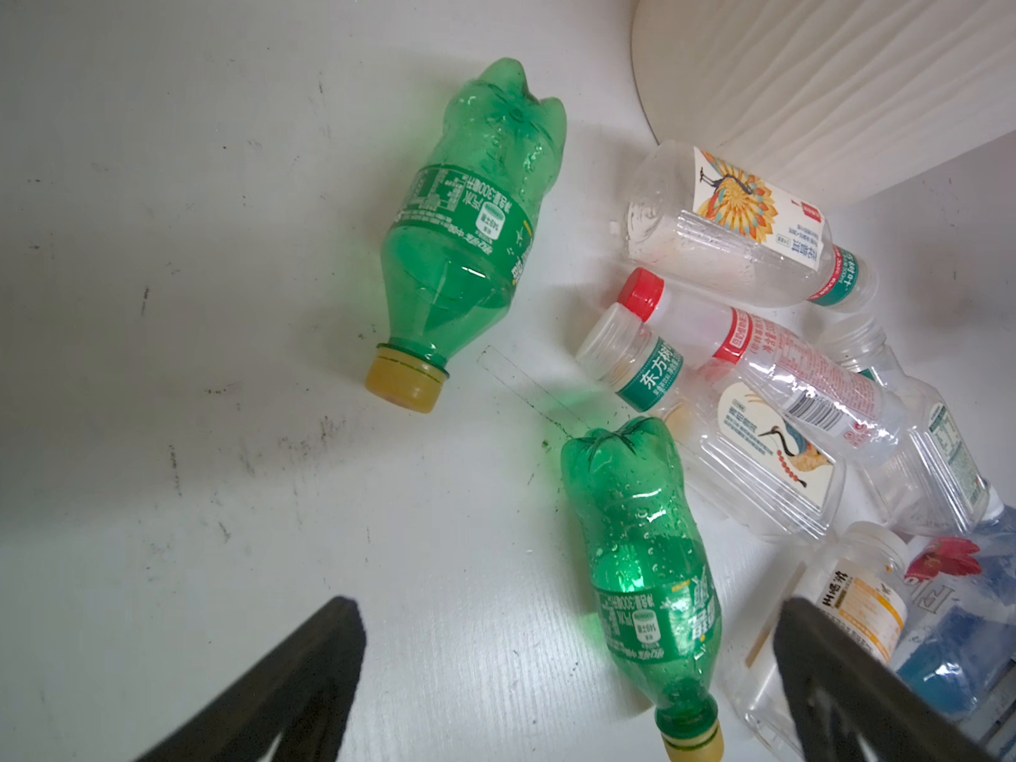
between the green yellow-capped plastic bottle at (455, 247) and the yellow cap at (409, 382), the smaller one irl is the yellow cap.
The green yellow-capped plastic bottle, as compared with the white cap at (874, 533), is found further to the left in the image.
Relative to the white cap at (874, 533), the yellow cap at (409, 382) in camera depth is closer.
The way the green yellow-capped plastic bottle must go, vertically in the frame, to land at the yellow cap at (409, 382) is down.
